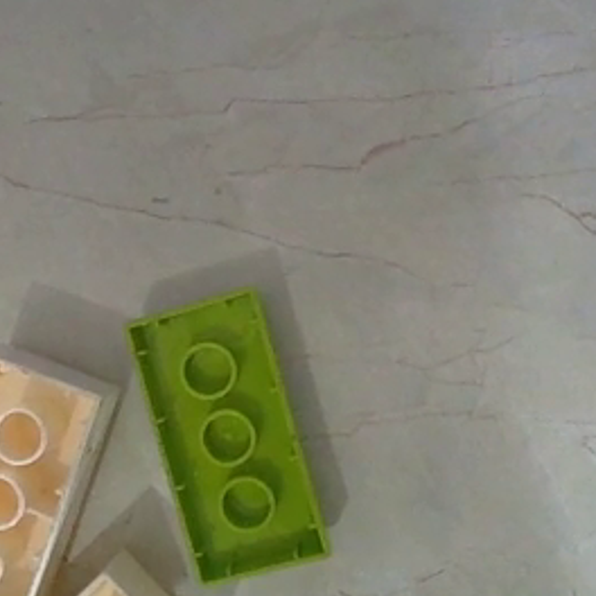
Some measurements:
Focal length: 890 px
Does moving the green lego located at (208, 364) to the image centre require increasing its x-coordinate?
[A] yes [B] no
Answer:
A
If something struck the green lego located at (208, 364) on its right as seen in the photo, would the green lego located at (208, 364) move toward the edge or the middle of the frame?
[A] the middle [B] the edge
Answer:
B
